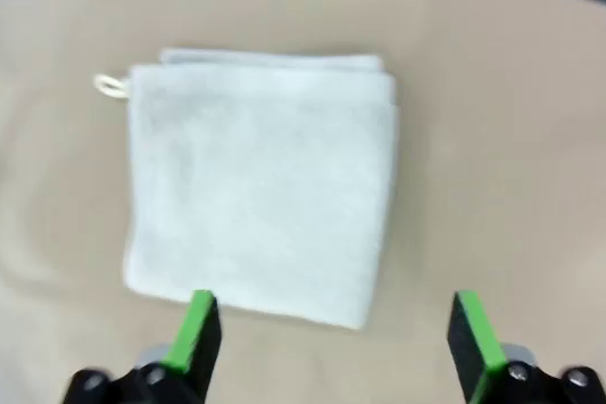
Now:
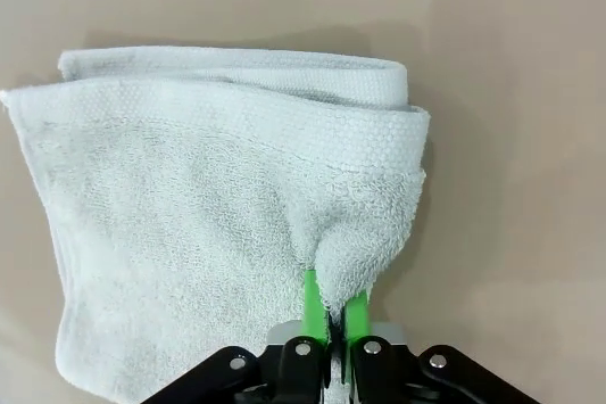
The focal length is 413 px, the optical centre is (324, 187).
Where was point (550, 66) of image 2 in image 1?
[465, 67]
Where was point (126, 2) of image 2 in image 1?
[213, 20]
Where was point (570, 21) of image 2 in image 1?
[477, 42]
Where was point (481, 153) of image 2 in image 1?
[427, 114]
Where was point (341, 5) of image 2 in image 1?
[351, 33]
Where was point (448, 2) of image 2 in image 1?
[409, 33]
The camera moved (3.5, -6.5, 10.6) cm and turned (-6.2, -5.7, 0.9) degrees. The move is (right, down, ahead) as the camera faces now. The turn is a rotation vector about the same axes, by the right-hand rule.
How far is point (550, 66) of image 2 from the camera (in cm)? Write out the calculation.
Match in image 1: (465, 67)
Lens distortion: too large to triangulate
Depth by eye ≈ 13.0 cm
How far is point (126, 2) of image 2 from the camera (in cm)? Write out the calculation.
Match in image 1: (213, 20)
Lens distortion: too large to triangulate
Depth by eye ≈ 16.1 cm
